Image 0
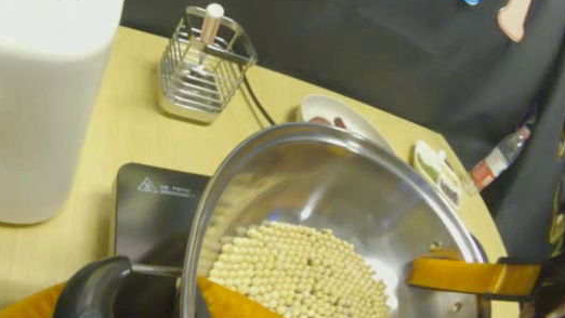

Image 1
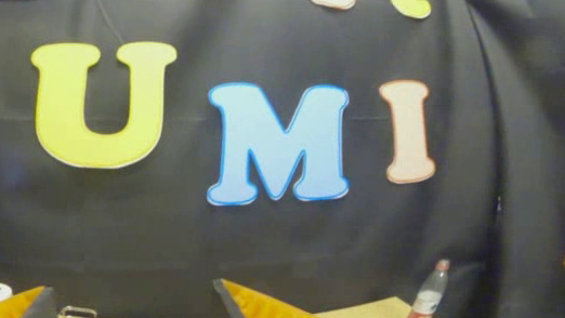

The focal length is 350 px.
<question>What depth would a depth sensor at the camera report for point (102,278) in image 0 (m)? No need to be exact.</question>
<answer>0.10 metres</answer>
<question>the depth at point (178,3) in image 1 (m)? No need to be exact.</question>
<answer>0.79 metres</answer>
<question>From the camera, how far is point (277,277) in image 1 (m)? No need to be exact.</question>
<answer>0.89 metres</answer>
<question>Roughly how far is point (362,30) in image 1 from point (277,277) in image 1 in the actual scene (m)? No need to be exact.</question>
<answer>0.82 metres</answer>
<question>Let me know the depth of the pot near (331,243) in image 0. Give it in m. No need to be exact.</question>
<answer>0.28 metres</answer>
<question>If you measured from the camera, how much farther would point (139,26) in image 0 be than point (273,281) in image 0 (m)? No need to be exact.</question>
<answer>0.26 metres</answer>
